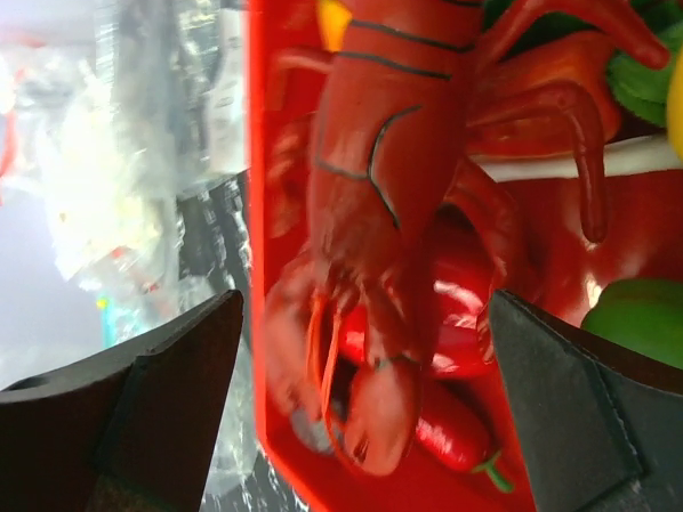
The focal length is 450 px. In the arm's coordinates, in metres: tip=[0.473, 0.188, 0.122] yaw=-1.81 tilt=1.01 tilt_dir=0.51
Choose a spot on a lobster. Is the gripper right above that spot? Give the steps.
Lobster: at (382, 141)
Where the gripper would land: (457, 272)
Error right in the picture ≈ 0.000 m
Error up in the picture ≈ 0.051 m
Picture right, in the arm's axes = (cos(yaw), sin(yaw)) = (cos(-1.81), sin(-1.81)) = (-0.237, -0.972)
Picture up, in the arm's axes = (-sin(yaw), cos(yaw)) = (0.972, -0.237)
Move = error right × picture right + error up × picture up = 0.000 × (-0.237, -0.972) + 0.051 × (0.972, -0.237) = (0.050, -0.012) m
Goal = tip + move = (0.473, 0.188) + (0.050, -0.012) = (0.523, 0.176) m
Distance to move = √(0.050² + (-0.012)²) = 0.051 m
Lined up (within 0.02 m)? 0.051 ≥ 0.02, so no
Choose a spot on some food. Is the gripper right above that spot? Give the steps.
Food: at (674, 323)
Where the gripper would land: (457, 272)
Error right in the picture ≈ 0.078 m
Error up in the picture ≈ 0.001 m
Picture right, in the arm's axes = (cos(yaw), sin(yaw)) = (cos(-1.81), sin(-1.81)) = (-0.237, -0.972)
Picture up, in the arm's axes = (-sin(yaw), cos(yaw)) = (0.972, -0.237)
Move = error right × picture right + error up × picture up = 0.078 × (-0.237, -0.972) + 0.001 × (0.972, -0.237) = (-0.018, -0.076) m
Goal = tip + move = (0.473, 0.188) + (-0.018, -0.076) = (0.455, 0.112) m
Distance to move = √((-0.018)² + (-0.076)²) = 0.078 m
Lined up (within 0.02 m)? 0.078 ≥ 0.02, so no
